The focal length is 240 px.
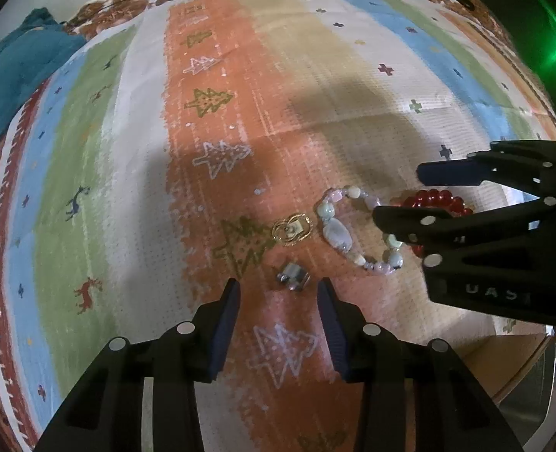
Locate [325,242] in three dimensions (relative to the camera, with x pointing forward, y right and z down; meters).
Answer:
(0.144, 0.030, 0.010)

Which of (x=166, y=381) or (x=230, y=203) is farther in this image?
(x=230, y=203)

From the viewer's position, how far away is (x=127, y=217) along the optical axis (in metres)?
0.15

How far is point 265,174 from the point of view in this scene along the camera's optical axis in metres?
0.16

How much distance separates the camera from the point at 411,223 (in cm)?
10.4

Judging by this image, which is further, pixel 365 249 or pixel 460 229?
pixel 365 249

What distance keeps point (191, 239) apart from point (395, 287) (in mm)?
135

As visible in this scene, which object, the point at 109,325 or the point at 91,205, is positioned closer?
the point at 109,325

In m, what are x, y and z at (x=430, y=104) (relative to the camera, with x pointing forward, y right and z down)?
(0.182, 0.157, -0.126)

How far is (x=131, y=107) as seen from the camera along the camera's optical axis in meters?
0.18

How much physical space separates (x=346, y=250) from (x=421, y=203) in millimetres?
73

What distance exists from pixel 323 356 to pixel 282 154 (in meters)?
0.14

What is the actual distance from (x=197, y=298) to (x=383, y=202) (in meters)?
0.14

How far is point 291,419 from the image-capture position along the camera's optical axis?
106mm

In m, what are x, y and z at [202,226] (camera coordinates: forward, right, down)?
(0.145, -0.048, 0.000)

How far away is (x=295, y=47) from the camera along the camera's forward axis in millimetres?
206

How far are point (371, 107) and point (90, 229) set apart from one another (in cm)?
26.0

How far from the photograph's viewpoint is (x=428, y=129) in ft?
0.57

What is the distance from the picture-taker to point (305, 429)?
0.10 meters

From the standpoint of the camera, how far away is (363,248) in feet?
0.47

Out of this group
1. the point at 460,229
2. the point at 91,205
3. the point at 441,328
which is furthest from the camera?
the point at 91,205

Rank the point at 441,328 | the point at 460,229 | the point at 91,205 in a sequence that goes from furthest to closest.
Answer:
the point at 91,205, the point at 441,328, the point at 460,229

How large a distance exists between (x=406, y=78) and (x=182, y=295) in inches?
11.45
